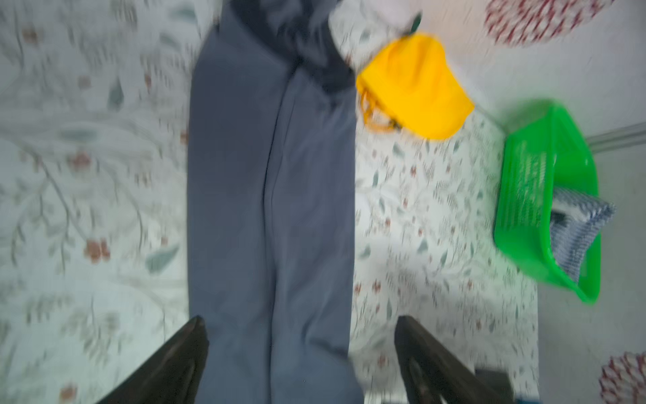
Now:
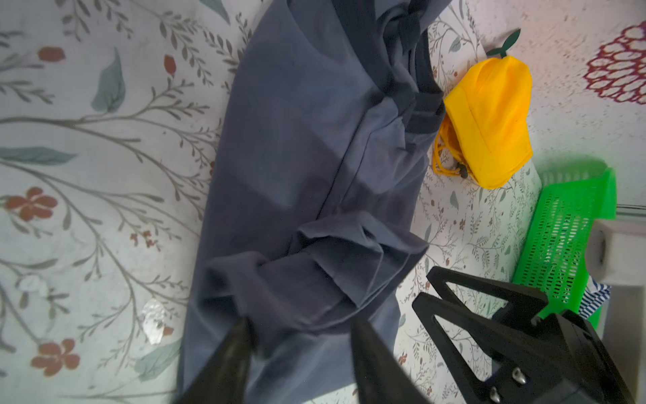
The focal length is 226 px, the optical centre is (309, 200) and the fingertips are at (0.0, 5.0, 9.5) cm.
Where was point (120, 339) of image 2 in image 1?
[134, 243]
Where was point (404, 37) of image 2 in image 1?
[302, 31]
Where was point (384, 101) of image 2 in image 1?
[296, 72]
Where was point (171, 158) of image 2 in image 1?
[155, 131]
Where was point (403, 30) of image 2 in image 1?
[301, 27]
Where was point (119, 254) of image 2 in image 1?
[129, 190]
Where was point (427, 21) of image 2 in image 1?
[316, 18]
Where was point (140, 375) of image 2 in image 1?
[148, 269]
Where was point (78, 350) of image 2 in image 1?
[109, 248]
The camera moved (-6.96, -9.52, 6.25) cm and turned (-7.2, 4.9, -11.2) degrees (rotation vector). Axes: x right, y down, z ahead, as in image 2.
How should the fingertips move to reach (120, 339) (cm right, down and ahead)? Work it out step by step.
Same point in image 1: (134, 243)
Lens distortion: small
With the camera's turn undone = (134, 243) rotated by (7.2, -4.9, 11.2) degrees = (100, 177)
Disparity in y = 177 − 339 = -162 px
Pixels from centre = 177 − 200 = -23 px
Depth = (focal length × move down − pixels from centre × move ahead) / disparity = (226 × (-9.52) − (-23) × 6.25) / (-162) = (-2151.52 − (-143.75)) / (-162) = -2007.77 / (-162) = 12.4 cm
Right of the camera ≈ -10.3 cm
Down from the camera ≈ 7.2 cm
Offset = (right, down, depth) − fingertips = (-10.3, 7.2, 12.4) − (0.0, 5.0, 9.5) = (-10.3, 2.2, 2.9) cm
Between the fingers? no
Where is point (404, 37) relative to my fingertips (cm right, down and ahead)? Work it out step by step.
Same point in image 1: (302, 31)
Lens distortion: small
With the camera's turn undone = (302, 31) rotated by (7.2, -4.9, 11.2) degrees = (321, -18)
Disparity in x = 321 − 404 = -83 px
Pixels from centre = 321 − 309 = 12 px
Depth = (focal length × move right − pixels from centre × move ahead) / disparity = (226 × (-6.96) − 12 × 6.25) / (-83) = (-1572.96 − 75) / (-83) = -1647.96 / (-83) = 19.9 cm
Right of the camera ≈ 8.4 cm
Down from the camera ≈ -13.4 cm
Offset = (right, down, depth) − fingertips = (8.4, -13.4, 19.9) − (0.0, 5.0, 9.5) = (8.4, -18.4, 10.4) cm
Between the fingers? no
